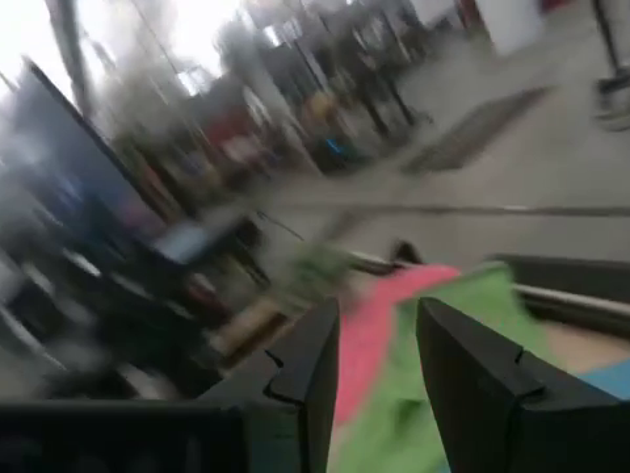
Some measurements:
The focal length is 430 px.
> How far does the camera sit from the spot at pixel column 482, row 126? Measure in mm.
In this image, the depth of the spot at pixel column 482, row 126 is roughly 3881 mm.
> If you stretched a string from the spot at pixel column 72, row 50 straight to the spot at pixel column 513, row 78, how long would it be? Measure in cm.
Between the spot at pixel column 72, row 50 and the spot at pixel column 513, row 78, the distance is 446.6 cm.
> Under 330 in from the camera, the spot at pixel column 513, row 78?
yep
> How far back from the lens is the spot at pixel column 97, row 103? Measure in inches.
Along the camera's viewing axis, the spot at pixel column 97, row 103 is 170.0 in out.
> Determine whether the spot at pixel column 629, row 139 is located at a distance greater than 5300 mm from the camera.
nope
